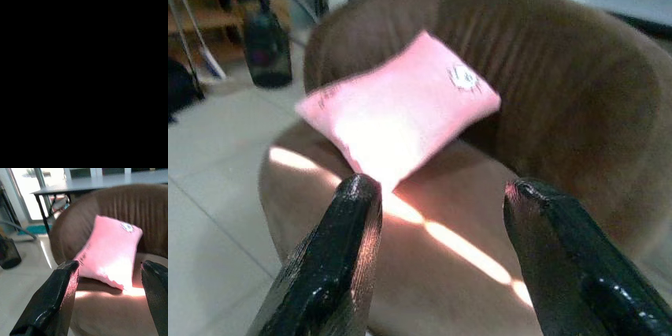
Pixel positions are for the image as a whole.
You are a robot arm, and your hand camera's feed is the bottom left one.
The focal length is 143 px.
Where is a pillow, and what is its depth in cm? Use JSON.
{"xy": [108, 251], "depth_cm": 61.8}
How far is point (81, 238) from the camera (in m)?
0.793
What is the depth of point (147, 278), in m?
0.096
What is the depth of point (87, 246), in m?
0.660
